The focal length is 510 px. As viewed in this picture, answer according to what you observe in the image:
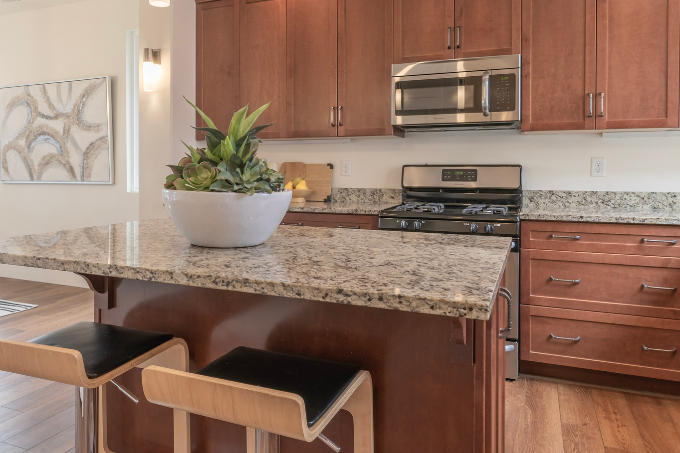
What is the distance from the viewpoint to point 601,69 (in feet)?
9.12

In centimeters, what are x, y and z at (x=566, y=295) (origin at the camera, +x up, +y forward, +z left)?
(-34, 273, -115)

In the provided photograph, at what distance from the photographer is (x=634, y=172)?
3.07 meters

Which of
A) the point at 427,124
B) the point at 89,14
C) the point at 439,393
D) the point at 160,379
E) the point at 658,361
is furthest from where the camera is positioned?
the point at 89,14

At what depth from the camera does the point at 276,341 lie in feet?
4.31

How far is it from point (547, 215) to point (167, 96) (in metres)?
2.56

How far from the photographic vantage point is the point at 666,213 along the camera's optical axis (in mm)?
2811

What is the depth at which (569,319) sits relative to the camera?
108 inches

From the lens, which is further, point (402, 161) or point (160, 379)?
point (402, 161)

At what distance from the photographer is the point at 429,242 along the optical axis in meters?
1.54

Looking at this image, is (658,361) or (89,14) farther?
(89,14)

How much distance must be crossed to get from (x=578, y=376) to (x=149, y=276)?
250 cm

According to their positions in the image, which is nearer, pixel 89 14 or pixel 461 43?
pixel 461 43

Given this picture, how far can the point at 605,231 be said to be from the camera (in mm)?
2631

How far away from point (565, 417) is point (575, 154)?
5.08 ft

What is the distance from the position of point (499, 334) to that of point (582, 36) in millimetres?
2085

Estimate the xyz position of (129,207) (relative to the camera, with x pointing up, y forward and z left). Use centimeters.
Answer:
(18, 445, 189)

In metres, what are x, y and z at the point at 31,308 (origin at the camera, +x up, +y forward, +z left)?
(-0.64, 3.94, 2.44)

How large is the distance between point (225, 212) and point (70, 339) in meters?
0.52

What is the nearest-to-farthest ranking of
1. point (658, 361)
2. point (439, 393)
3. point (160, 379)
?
point (160, 379) < point (439, 393) < point (658, 361)

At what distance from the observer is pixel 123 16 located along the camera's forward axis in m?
4.30

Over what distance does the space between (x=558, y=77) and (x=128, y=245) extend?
250 centimetres

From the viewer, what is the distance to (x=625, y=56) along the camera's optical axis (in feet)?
8.99
